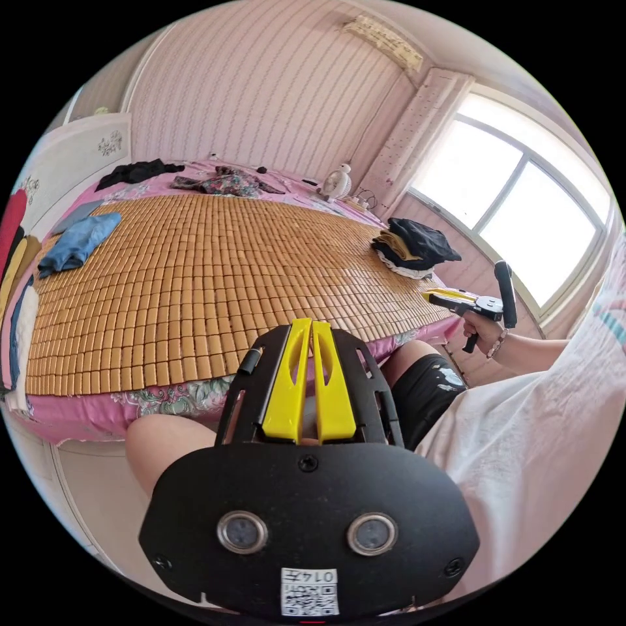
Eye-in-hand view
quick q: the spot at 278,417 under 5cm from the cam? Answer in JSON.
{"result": false}

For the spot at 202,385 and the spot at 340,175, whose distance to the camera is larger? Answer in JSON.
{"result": "spot at 340,175"}

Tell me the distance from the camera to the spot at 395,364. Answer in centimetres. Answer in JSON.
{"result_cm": 48.8}

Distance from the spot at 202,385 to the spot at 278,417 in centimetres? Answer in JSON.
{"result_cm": 25.1}

